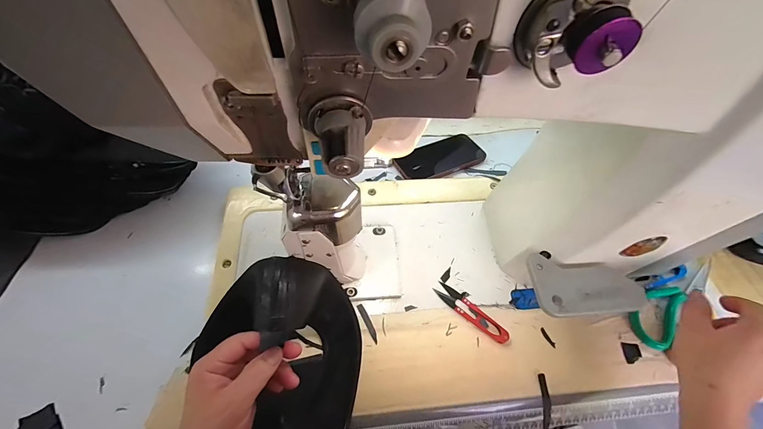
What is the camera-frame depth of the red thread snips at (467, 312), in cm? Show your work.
Edges: (439, 281), (509, 340)
Real span parallel to the image plane ≈ 11.6 cm
Span in pixels = √((509 - 439)² + (340 - 281)²) = 92 px
Focal length ≈ 320 px
Depth = focal length · real span / span in pixels = 320 · 11.6 / 92 = 40.3 cm
